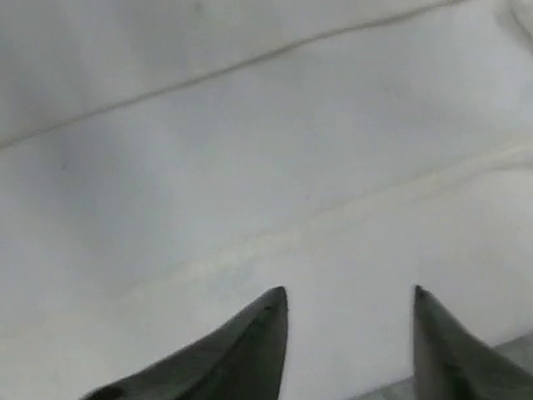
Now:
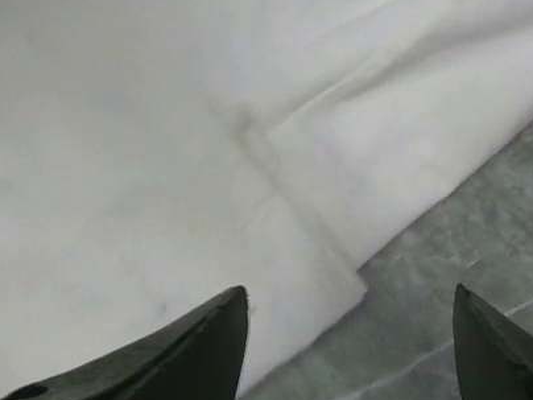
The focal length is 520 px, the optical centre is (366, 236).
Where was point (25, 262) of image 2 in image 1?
[530, 178]
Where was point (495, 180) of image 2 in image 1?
out of view
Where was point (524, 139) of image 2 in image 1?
out of view
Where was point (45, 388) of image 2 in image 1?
on the gripper
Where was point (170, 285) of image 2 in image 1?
out of view
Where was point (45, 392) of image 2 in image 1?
on the gripper
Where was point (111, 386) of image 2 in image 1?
on the gripper
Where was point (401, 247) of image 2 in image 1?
out of view
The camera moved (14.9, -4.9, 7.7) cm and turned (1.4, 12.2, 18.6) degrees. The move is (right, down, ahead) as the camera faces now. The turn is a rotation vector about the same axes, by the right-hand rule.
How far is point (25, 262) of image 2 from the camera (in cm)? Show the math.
Same point in image 1: (530, 178)
Lens distortion: small
Without the rotation = (530, 178) rotated by (-1.4, -12.2, -18.6) degrees = (392, 163)
Shift in x = 392 - 25 = 367 px
Pixels from centre = 392 - 366 = 26 px
Depth = (focal length * move right - pixels from centre * move ahead) / shift = (520 * 14.9 - 26 * 7.7) / 367 = (7748 - 200.2) / 367 = 7547.8 / 367 = 20.6 cm
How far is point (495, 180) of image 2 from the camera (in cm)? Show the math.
Same point in image 1: out of view, so can't triangulate
Estimated depth: about 24.5 cm
